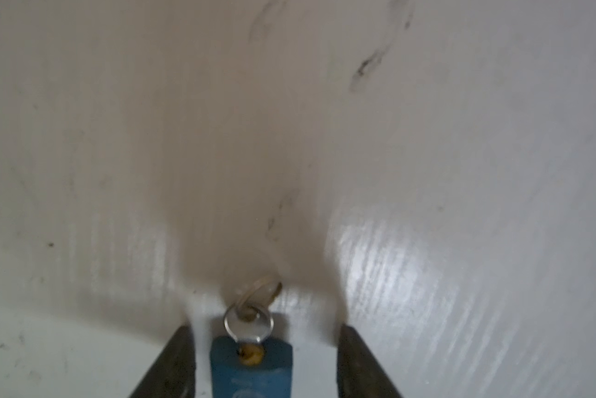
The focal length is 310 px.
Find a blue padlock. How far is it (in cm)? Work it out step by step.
Location: (251, 389)
Endpoints: (212, 381), (291, 384)
Size in pixels = sqrt((291 - 212)**2 + (384 - 381)**2) = 79 px
Real size ~ 2.4 cm
Depth = focal length * real size / size in pixels = 310 * 2.4 / 79 = 9.4 cm
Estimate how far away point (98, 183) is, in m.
0.080
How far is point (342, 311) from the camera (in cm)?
9.6
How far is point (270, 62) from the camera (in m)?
0.071
